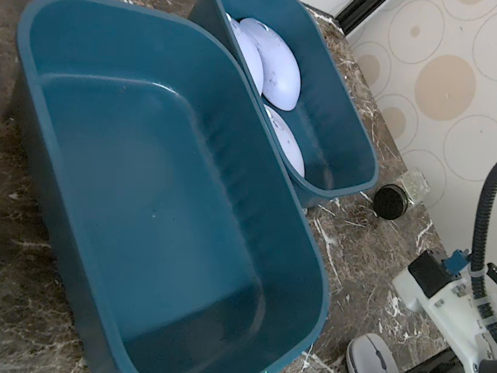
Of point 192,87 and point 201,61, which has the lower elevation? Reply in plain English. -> It's point 192,87.
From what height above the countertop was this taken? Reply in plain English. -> The camera is at 25.5 centimeters.
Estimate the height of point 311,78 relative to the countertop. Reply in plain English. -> Its height is 3.4 centimeters.
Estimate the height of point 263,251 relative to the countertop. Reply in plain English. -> It's 2.2 centimeters up.
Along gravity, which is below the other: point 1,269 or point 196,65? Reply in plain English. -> Point 1,269 is lower.
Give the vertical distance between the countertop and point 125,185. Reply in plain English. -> It's 0.0 centimeters up.
